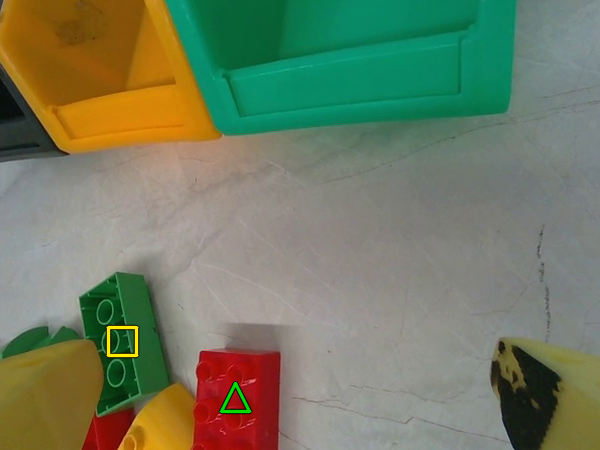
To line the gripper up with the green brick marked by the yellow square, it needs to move 3.4 in left.
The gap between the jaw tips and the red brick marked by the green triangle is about 3.4 in.
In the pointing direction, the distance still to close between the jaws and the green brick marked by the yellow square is 3.2 in.
